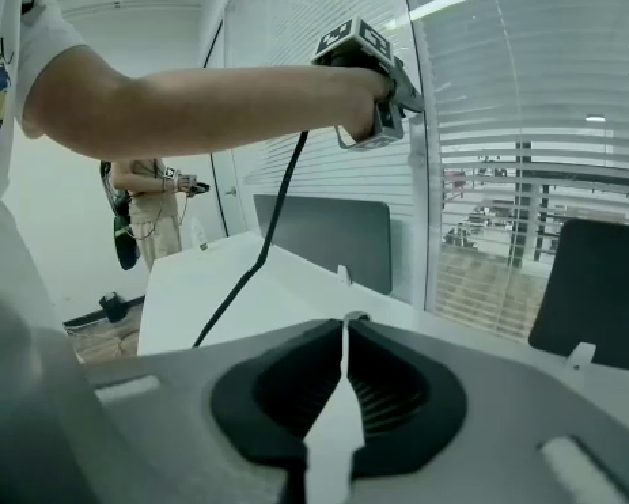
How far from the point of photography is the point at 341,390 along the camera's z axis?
0.31 m

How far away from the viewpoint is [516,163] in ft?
0.66

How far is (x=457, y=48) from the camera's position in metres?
0.19

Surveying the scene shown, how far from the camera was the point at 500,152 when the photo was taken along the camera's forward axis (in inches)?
8.49

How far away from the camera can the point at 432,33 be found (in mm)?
200

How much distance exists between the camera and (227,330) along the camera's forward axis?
0.49m

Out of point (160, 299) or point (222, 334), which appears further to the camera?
point (160, 299)

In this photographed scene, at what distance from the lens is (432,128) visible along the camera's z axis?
287mm

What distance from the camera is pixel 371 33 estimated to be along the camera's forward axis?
5.91 inches

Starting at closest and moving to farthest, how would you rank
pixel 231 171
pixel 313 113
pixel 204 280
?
pixel 313 113, pixel 204 280, pixel 231 171

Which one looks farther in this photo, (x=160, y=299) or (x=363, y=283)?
(x=160, y=299)

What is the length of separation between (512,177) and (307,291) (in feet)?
1.77

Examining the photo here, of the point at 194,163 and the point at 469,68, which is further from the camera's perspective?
the point at 194,163

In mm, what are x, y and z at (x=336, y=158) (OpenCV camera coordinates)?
(53, -246, 499)

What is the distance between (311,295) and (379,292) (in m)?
0.18

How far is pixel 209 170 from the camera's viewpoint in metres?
1.96

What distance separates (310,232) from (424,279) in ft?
1.27

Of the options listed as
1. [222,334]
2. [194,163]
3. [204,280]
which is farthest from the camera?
[194,163]

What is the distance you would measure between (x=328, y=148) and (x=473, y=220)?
40.3 cm

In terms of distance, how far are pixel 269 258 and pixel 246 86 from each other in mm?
728

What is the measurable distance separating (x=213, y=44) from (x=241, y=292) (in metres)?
1.93

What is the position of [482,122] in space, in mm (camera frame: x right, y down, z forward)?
(266, -199, 218)

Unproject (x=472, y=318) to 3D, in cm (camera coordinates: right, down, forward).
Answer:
(31.4, 15.0, 34.7)
